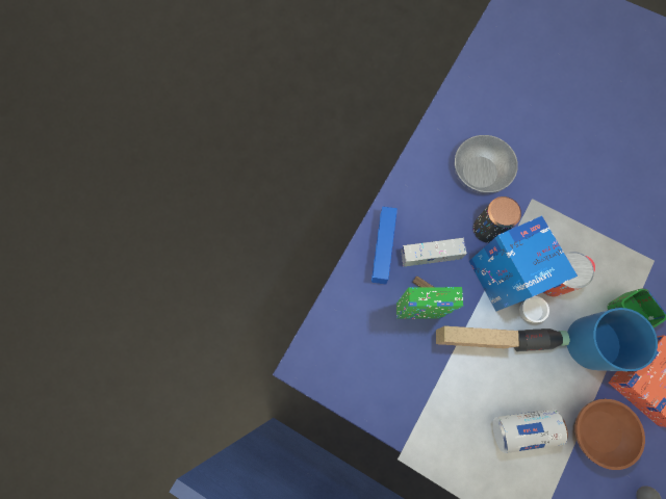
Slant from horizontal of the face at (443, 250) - 1 deg
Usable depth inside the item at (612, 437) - 0.03 metres
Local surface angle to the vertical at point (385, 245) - 90 deg
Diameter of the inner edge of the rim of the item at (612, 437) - 0.12 metres
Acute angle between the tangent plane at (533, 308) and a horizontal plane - 1 deg
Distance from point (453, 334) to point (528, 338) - 0.17 metres
